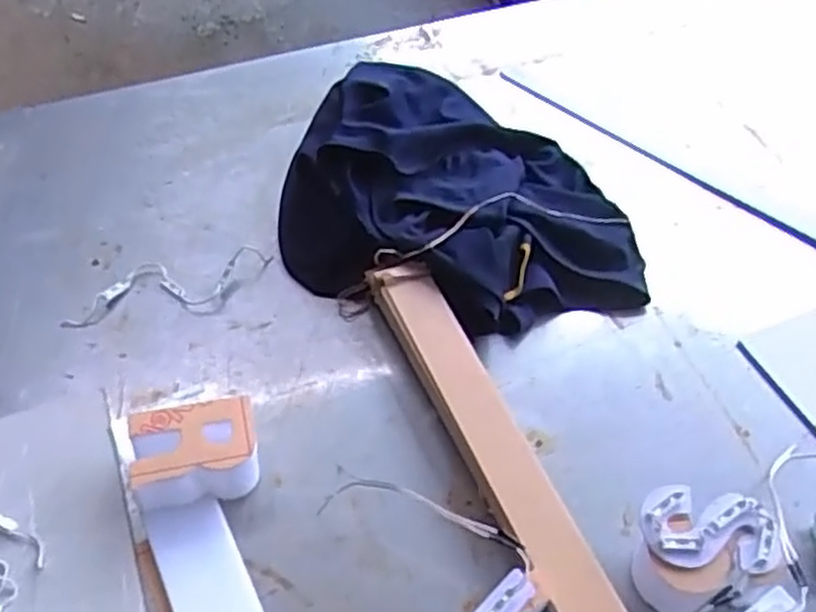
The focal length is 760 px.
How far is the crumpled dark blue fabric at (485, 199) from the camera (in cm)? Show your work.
Edge pixels: (281, 194), (650, 296)
Physical size ~ 34.6 cm
Apparent size = sqrt((650 - 281)**2 + (296 - 194)**2) = 383 px
Depth = focal length * physical size / apparent size = 760 * 34.6 / 383 = 68.7 cm
